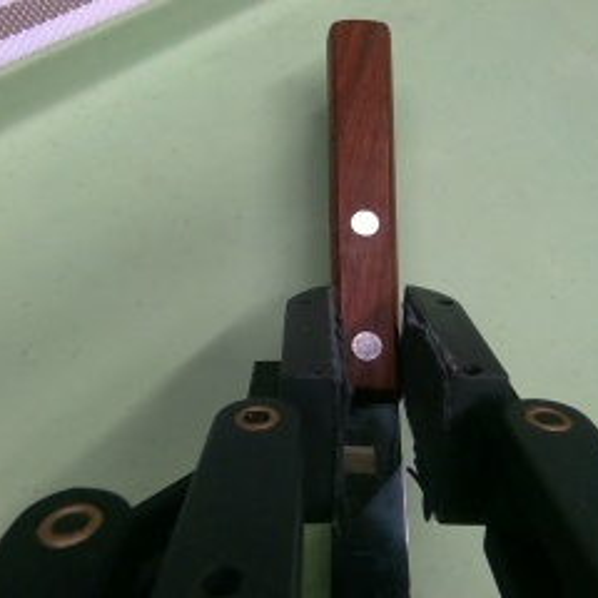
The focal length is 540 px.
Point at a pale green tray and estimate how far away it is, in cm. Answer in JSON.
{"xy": [63, 232], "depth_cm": 12.6}
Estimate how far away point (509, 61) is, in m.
0.182
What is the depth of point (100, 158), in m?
0.136
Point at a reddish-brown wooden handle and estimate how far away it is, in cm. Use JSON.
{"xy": [360, 38], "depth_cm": 11.6}
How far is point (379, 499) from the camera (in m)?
0.087
